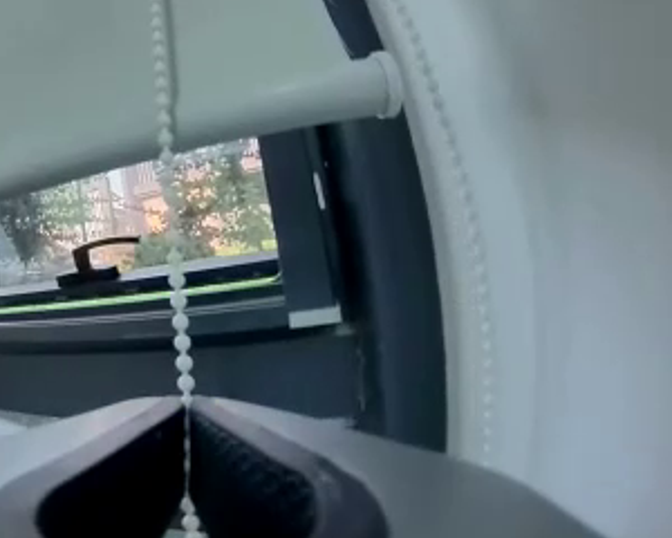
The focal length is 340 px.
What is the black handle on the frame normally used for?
It is normally used to open, close and latch the window.
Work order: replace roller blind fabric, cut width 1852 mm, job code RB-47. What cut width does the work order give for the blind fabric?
The work order gives a cut width of 1852 mm.
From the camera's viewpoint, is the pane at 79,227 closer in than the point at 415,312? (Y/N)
N.
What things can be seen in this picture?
Roller blind, beaded chain, window, window handle, gripper fingers, trees outside, white wall
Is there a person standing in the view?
No, there isn't.
